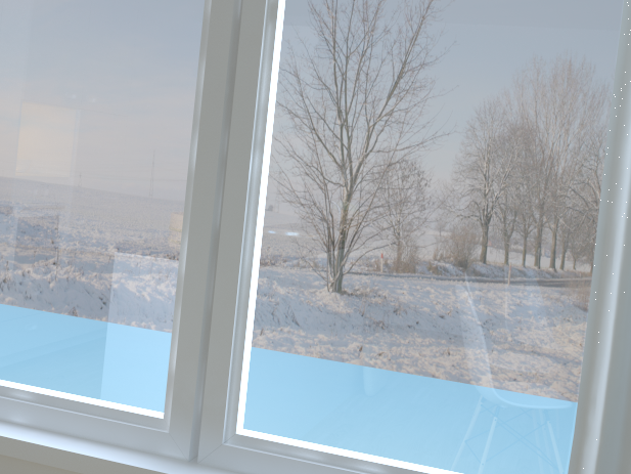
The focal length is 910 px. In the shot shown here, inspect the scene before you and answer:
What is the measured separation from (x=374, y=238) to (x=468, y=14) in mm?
596

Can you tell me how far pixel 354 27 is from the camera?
2268mm

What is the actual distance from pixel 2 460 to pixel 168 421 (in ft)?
1.60

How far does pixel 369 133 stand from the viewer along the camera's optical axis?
2.27 m

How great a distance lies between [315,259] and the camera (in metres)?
2.33

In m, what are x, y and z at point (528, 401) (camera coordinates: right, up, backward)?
(0.50, -0.39, -2.20)

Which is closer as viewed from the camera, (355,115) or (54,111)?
(355,115)

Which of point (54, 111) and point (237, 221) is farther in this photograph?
point (54, 111)

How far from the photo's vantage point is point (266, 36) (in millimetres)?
2322

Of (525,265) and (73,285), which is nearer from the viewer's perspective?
(525,265)

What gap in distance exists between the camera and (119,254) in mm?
2490

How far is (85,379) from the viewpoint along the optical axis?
99.9 inches

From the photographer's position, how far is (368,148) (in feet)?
7.46

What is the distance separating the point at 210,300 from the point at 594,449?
1016 mm

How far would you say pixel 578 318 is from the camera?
2.15 metres

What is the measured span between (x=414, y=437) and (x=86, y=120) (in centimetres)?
122

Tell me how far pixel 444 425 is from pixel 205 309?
67 centimetres

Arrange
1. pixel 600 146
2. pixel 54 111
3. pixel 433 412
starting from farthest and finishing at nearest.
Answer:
pixel 54 111, pixel 433 412, pixel 600 146

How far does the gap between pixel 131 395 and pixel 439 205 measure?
991mm

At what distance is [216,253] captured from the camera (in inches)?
95.4

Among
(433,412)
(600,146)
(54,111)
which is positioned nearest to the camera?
(600,146)

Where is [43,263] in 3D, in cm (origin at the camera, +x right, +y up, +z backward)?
(-77, -8, -256)

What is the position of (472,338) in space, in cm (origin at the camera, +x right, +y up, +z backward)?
(38, -24, -223)
